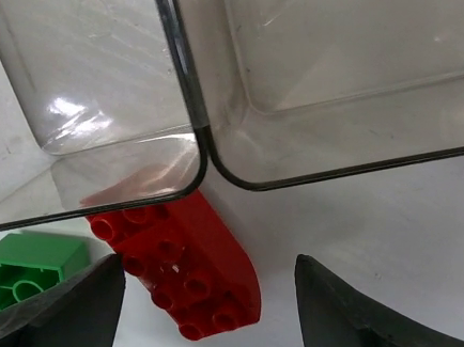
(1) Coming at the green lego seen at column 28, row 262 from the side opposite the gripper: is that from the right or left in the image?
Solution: Left.
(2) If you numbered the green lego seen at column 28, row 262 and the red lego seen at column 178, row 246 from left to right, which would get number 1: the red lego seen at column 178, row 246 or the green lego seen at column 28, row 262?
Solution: The green lego.
